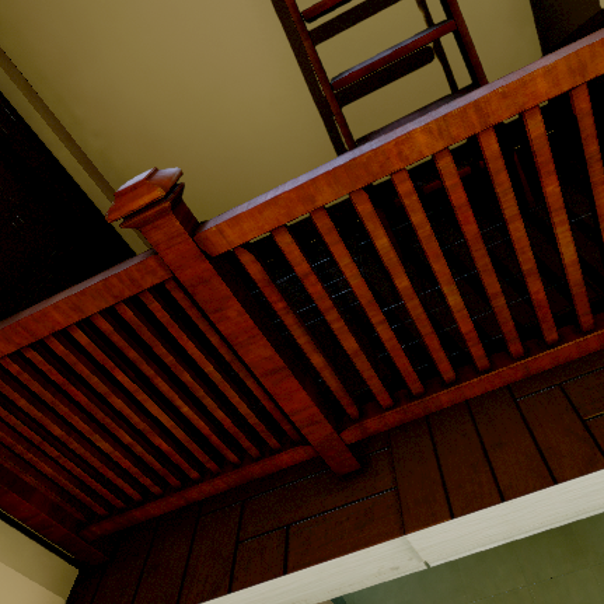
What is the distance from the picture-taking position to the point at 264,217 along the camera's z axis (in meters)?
1.03

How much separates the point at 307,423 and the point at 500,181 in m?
0.88

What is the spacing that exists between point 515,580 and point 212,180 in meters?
3.84

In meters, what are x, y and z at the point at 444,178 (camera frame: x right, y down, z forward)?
(0.33, -0.28, 0.97)

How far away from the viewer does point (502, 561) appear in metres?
3.80

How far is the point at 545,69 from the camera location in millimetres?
810

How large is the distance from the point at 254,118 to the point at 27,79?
1.23m

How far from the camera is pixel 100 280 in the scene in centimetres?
114

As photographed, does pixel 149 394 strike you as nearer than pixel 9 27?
Yes

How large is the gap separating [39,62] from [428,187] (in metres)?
2.20

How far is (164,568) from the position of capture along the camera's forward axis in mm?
1643

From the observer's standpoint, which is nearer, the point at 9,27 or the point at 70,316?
the point at 70,316

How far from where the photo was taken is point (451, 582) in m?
3.91

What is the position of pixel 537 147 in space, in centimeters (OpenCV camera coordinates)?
(53, -35, 92)

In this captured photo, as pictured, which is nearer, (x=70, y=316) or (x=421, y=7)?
(x=70, y=316)

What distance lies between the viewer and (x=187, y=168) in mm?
2802

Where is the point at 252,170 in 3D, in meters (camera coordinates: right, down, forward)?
(-0.30, -0.83, 2.79)

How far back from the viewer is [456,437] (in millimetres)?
1397

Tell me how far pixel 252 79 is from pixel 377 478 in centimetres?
215

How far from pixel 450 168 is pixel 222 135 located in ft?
6.63

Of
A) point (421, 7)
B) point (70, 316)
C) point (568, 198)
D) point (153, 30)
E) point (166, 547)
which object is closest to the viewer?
point (70, 316)

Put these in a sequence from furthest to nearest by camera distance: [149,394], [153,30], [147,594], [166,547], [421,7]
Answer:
[153,30]
[421,7]
[166,547]
[147,594]
[149,394]

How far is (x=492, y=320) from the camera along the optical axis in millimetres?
1668
